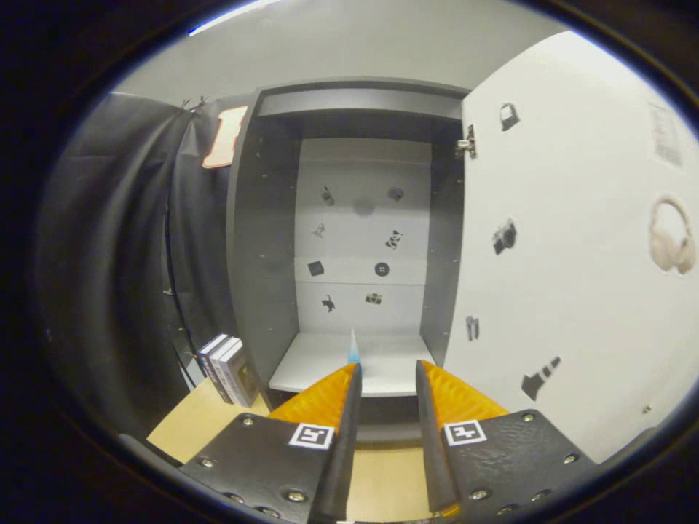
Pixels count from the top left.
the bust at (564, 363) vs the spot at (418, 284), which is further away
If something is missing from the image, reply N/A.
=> N/A
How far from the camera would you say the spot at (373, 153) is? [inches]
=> 23.7
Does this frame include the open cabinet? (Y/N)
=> Y
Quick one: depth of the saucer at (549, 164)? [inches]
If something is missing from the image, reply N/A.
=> N/A
